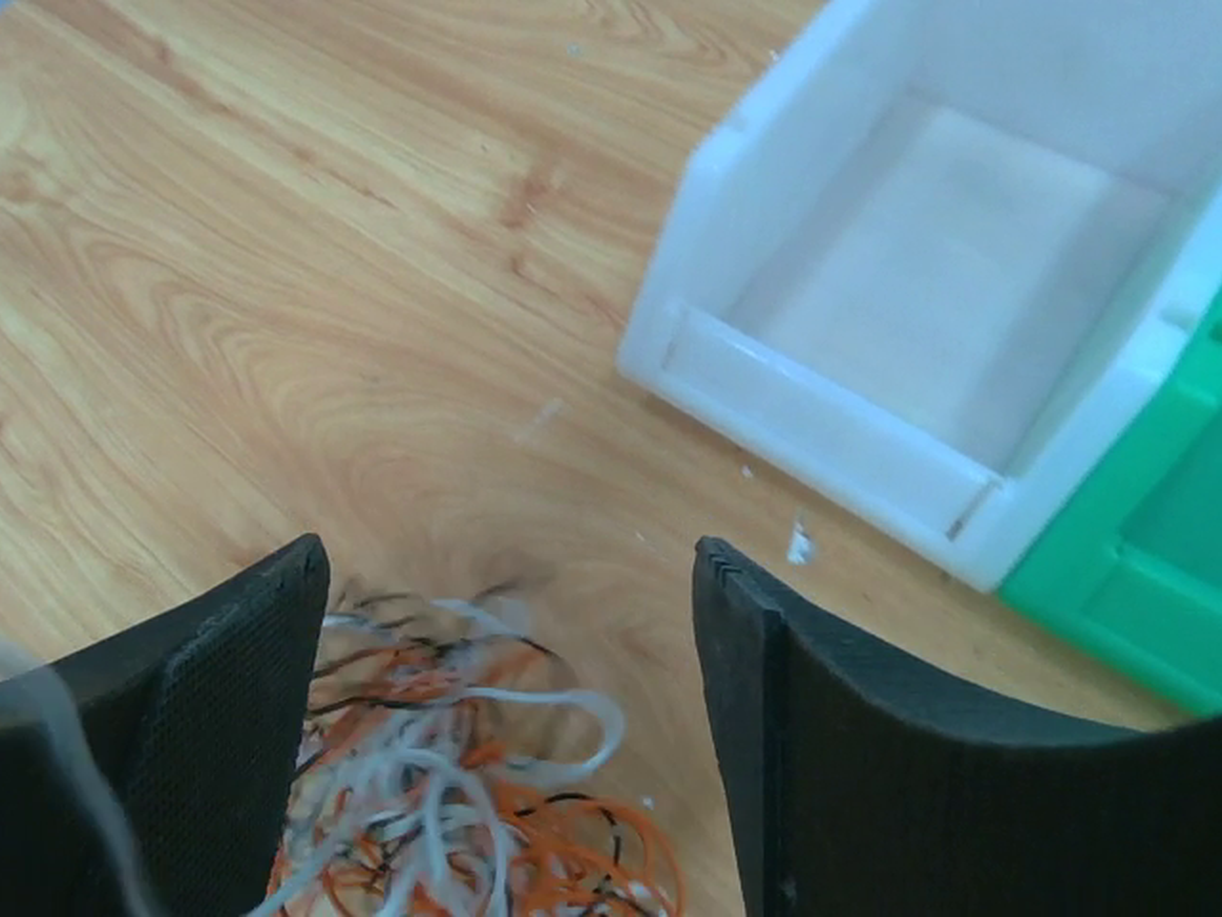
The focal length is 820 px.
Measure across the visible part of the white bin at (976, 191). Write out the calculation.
Actual size ≈ 12.0 cm
Opposite edges: (780, 58), (1201, 314)
Apparent size = √((1201 − 780)² + (314 − 58)²) = 493 px
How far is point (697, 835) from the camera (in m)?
0.22
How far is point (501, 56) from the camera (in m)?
0.35
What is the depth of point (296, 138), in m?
0.35
